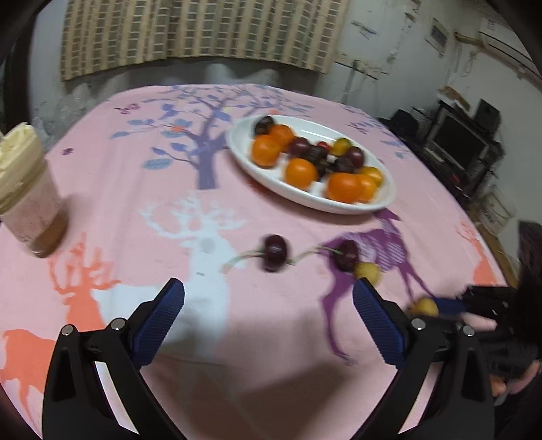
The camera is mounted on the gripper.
> What's the straight distance from the surface at column 176, row 247 over to the surface at column 226, row 118 (centimeters)? Number only.
29.9
> Checking: how far is the surface at column 401, row 94 from my camera right now (centimeters)? Number only.
102.9
> Can you tell if the surface at column 176, row 247 is more than 38 cm away from the camera?
No
> Identify the one closer to the camera: the surface at column 226, row 118 or the surface at column 393, row 283.
surface at column 393, row 283
> The surface at column 401, row 94 from the surface at column 222, row 65, distance (centimeters)? Number only.
118.5
> Say the depth of the surface at column 222, row 65. Measure in centimeters. Number only.
79.7
> distance from camera to the surface at column 397, row 212 (centimeters)? Number only.
27.3
> How far off is the surface at column 161, row 62 from whoever took this picture (centimeters)? Number only.
68.8
